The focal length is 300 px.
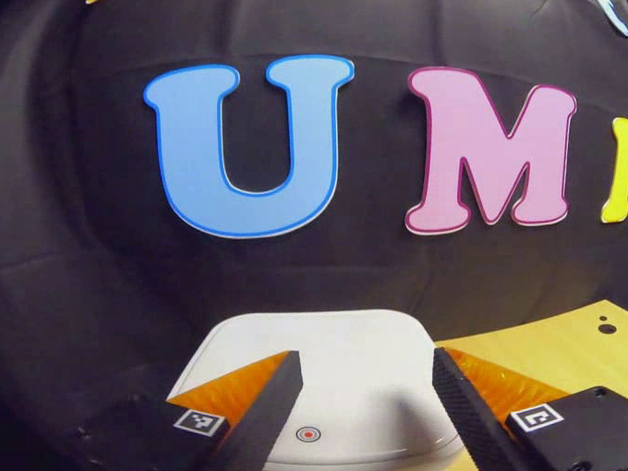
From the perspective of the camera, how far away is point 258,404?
0.097 meters

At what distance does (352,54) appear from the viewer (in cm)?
35.7

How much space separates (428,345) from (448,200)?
0.299m

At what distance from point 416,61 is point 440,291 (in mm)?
477

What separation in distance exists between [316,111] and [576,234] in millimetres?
616

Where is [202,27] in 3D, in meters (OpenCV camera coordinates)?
(-0.202, -0.369, 0.339)

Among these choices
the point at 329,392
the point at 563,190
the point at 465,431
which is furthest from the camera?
the point at 563,190

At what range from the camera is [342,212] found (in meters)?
0.459

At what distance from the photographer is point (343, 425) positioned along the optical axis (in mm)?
155

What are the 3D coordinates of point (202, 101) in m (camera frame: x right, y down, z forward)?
(-0.178, -0.223, 0.383)

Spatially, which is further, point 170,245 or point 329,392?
point 170,245

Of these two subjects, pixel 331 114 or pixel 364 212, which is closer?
pixel 331 114

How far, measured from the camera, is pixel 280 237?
0.476m

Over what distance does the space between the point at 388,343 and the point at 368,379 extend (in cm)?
5.5

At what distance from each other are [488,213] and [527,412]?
1.543 feet

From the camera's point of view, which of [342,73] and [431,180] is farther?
[431,180]

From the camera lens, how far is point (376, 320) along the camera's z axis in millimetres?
287

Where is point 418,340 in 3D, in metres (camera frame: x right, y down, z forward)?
(0.092, 0.112, 0.244)

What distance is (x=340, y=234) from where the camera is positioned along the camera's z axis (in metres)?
0.475

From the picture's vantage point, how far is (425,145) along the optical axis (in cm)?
40.6

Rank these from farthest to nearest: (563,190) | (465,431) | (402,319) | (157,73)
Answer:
(563,190)
(157,73)
(402,319)
(465,431)

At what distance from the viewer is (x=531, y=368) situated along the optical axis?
437 millimetres

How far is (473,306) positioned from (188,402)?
0.612 meters
